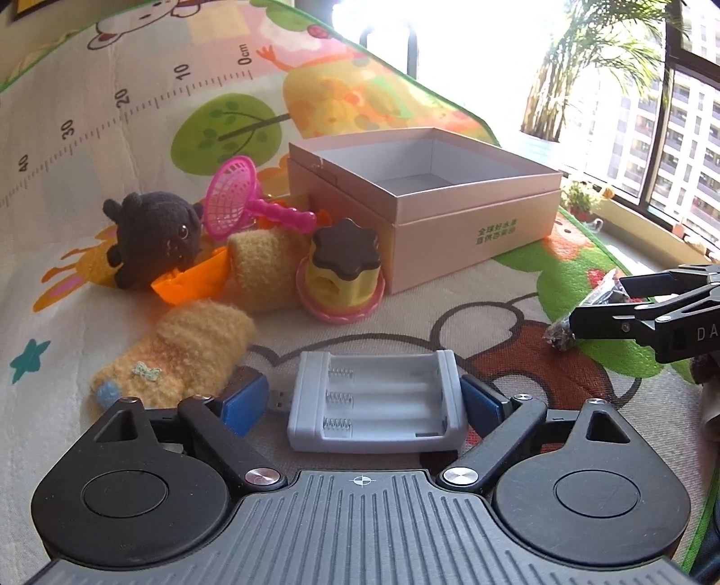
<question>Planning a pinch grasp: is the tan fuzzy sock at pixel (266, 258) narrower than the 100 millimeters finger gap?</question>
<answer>Yes</answer>
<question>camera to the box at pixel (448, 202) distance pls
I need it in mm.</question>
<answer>201 millimeters</answer>
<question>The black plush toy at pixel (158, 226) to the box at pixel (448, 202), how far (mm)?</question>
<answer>198 millimeters</answer>
